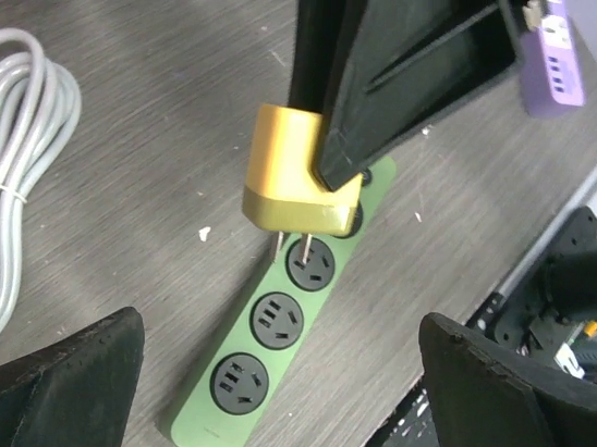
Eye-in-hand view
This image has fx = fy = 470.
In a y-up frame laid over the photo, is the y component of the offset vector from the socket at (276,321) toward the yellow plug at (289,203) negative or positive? positive
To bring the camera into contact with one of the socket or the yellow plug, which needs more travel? the socket
